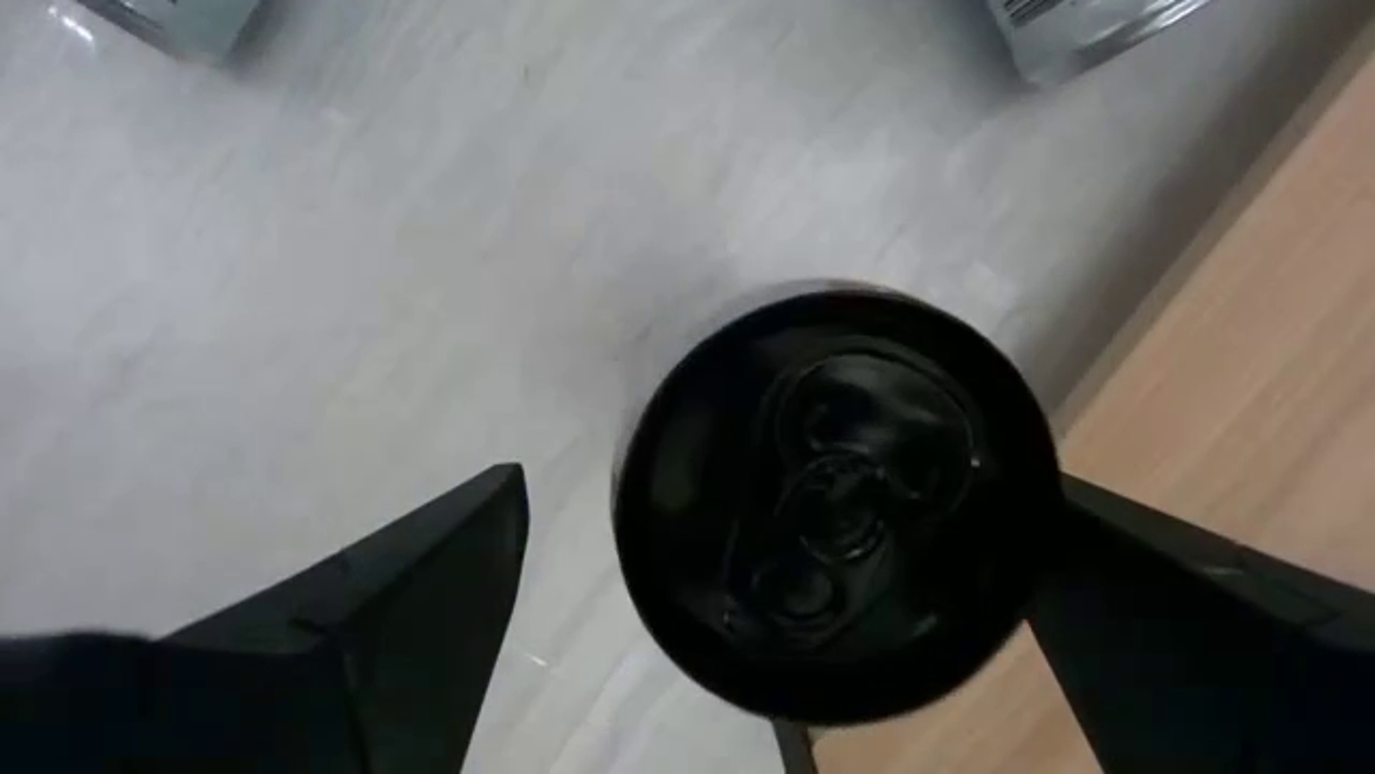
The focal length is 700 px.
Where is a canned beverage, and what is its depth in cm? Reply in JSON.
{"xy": [838, 508], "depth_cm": 8.4}
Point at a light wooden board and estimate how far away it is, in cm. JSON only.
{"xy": [1225, 405], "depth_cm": 20.3}
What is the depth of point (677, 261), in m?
0.233
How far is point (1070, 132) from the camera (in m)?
0.235
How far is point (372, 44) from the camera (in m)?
0.219
